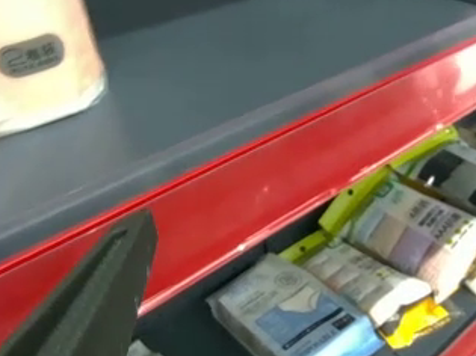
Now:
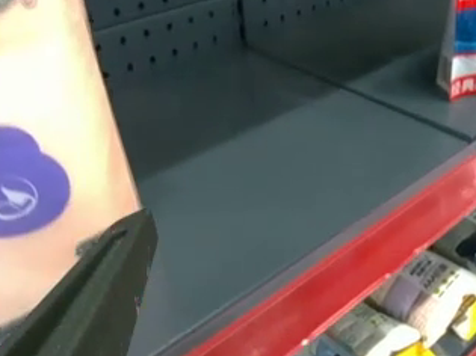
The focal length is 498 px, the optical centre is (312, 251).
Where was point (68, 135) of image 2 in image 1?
out of view
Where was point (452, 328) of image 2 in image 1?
[466, 283]
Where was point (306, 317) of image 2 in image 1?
[305, 176]
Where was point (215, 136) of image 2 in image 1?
[198, 8]
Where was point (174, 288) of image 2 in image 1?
[134, 125]
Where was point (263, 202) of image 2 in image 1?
[253, 54]
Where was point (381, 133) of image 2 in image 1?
[395, 2]
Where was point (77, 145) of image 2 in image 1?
out of view
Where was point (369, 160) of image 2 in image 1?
[382, 20]
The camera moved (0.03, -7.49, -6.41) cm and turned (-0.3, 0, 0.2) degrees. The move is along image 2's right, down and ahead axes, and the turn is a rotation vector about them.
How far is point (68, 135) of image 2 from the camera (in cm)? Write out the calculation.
Same point in image 1: out of view, so can't triangulate
Estimated depth ≈ 22.3 cm
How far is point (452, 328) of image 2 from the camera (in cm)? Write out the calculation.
Same point in image 1: (466, 283)
Lens distortion: small
With the camera's turn undone = (466, 283) rotated by (0.3, 0, -0.2) degrees = (466, 280)
Parallax in y = 280 - 328 = -48 px
Pixels from centre = 280 - 251 = 29 px
Depth = (focal length × move down - pixels from centre × move ahead) / parallax = (498 × (-7.49) - 29 × (-6.41)) / (-48) = (-3730.02 - (-185.89)) / (-48) = -3544.13 / (-48) = 73.8 cm
